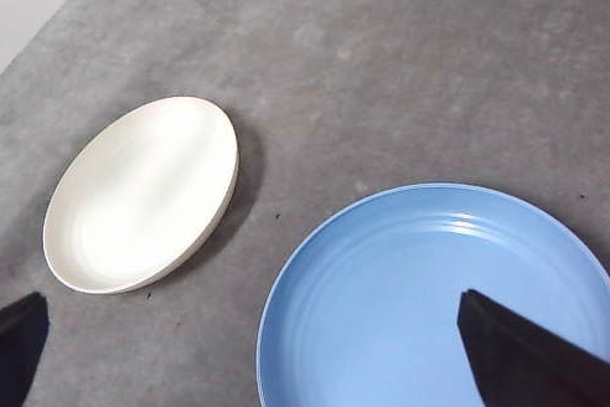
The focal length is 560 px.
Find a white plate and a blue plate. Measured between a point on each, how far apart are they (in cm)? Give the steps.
White plate: at (145, 192), depth: about 51.2 cm
Blue plate: at (442, 331), depth: about 32.6 cm
Offset in the image plane: about 22.1 cm
Depth offset = 51.2 - 32.6 = 18.6 cm
Straight-line distance = sqrt(offset in the image plane^2 + depth offset^2) = sqrt(22.1^2 + 18.6^2) = 28.9 cm
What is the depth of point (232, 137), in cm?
46.9
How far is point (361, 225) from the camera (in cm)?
37.2
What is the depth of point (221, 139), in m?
0.48
